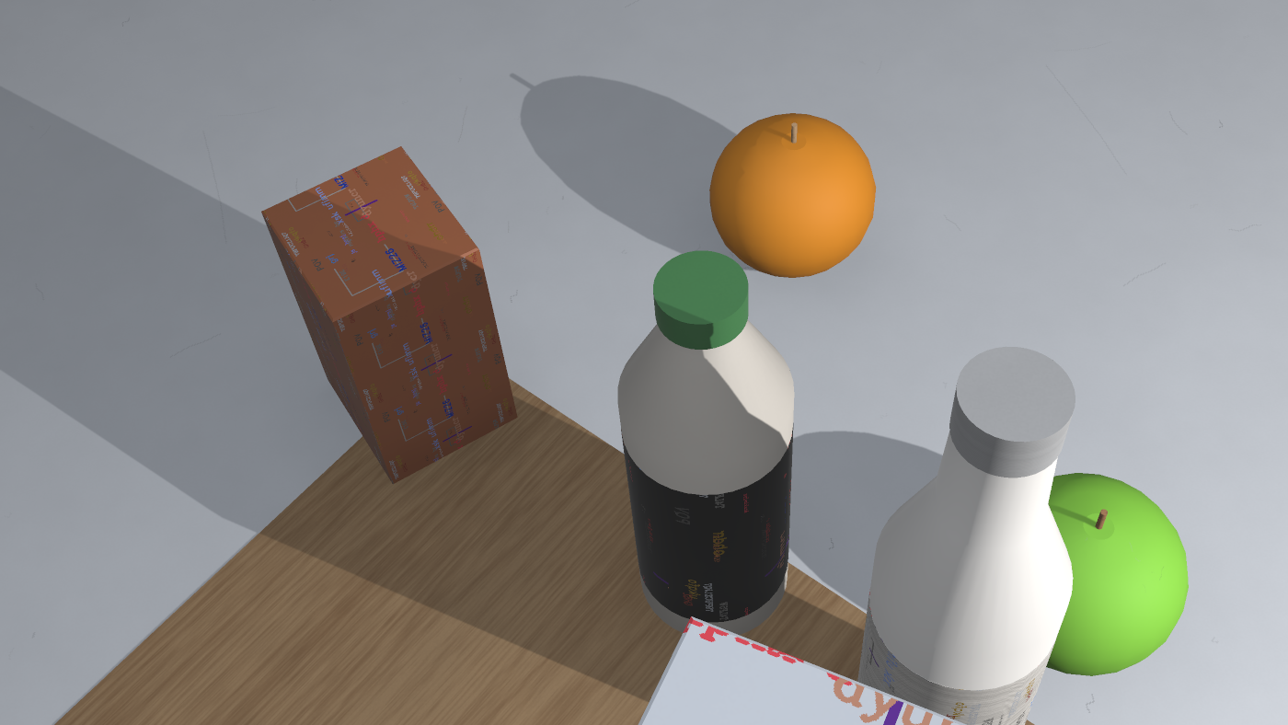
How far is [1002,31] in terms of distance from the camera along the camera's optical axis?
79.9 centimetres

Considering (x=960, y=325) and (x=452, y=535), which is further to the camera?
(x=960, y=325)

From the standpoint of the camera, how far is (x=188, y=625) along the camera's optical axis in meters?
0.614

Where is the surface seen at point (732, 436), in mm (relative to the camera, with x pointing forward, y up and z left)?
(488, -24, -29)

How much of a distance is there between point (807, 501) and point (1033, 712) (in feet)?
0.415

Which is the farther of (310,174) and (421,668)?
(310,174)

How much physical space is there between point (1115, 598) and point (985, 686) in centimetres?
9.9

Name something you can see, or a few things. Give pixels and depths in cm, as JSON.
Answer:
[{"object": "box", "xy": [396, 311], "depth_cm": 57.1}]

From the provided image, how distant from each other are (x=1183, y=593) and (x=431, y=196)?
324 millimetres

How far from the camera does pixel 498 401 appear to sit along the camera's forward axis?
0.649 metres

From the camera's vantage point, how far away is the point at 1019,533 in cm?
40.8

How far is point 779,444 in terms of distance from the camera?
1.655 feet

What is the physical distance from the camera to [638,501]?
0.538m

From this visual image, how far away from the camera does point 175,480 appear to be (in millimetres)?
658

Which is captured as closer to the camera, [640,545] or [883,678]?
[883,678]

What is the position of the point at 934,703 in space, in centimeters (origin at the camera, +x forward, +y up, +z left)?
(46.8, -10.8, -9.2)

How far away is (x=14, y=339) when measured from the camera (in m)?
0.713

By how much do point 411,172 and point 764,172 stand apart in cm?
15.9
